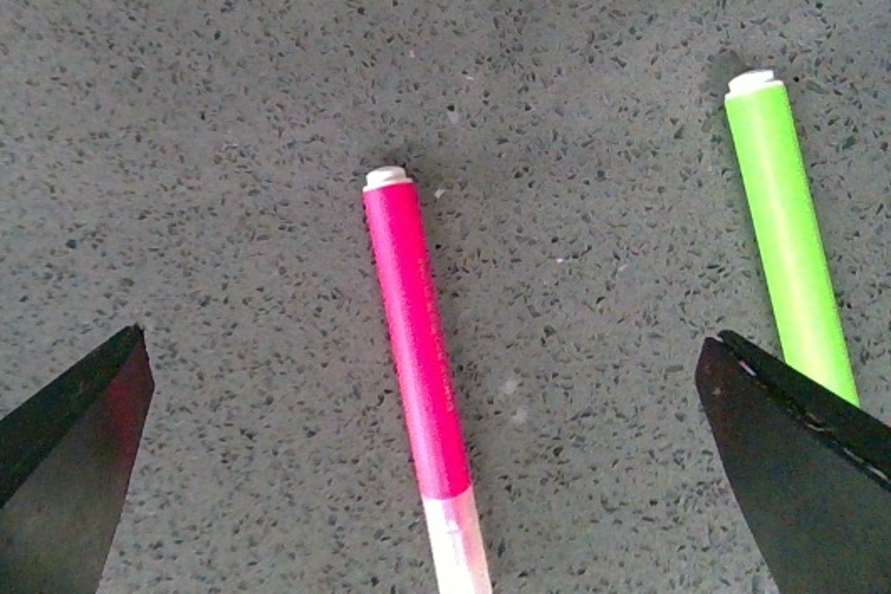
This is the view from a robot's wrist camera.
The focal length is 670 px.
Q1. The gripper needs to line up with the green marker @ (757, 103); what side-to-side move does that take? Use a full sentence.
A1. I need to move sideways to line up with the green marker @ (757, 103), and the move is 99mm right.

Q2. In the gripper's own frame, what's the up/down move from the current aim to the green marker @ (757, 103)? Use a full sentence.
A2. The up/down offset of the green marker @ (757, 103) from the tool axis, in the gripper frame, is 3mm up.

Q3. How close are the fingertips to the pink pen @ (393, 208), distance-wise? Use a full sentence.
A3. The distance separating the pink pen @ (393, 208) from the fingertips is 97mm.

Q4. What's the distance from my viewpoint to the green marker @ (757, 103)? Use a full sentence.
A4. The photo places the green marker @ (757, 103) at a depth of 178mm.

